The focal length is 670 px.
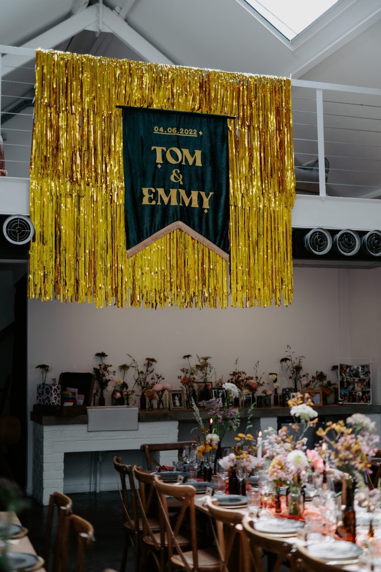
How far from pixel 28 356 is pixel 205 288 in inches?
126

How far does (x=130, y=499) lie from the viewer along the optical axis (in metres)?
7.63

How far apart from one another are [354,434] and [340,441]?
9.4 inches

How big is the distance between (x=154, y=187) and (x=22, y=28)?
3.19 metres

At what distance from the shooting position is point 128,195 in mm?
5629

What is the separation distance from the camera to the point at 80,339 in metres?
8.30

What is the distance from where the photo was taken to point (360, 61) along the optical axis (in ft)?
22.4

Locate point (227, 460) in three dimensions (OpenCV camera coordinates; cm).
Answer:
(23, 109, 420)

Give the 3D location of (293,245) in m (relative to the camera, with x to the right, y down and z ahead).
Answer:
(0.91, -0.36, 5.94)

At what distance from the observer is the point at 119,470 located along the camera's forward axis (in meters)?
4.70

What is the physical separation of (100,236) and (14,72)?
359cm

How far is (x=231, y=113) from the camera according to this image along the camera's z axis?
5957mm

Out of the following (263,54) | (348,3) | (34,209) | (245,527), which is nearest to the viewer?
(245,527)

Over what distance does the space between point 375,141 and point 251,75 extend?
7.52 feet

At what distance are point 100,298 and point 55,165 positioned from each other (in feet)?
3.74

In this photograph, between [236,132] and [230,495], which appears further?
[236,132]

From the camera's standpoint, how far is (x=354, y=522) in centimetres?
310

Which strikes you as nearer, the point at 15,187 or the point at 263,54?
the point at 15,187

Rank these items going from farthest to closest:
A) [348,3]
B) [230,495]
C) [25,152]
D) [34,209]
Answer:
[25,152] > [348,3] > [34,209] > [230,495]

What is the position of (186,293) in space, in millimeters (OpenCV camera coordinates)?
(-33, 64, 5672)

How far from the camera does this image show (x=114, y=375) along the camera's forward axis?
8.36 meters

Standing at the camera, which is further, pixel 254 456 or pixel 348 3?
pixel 348 3

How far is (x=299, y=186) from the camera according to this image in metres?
7.27
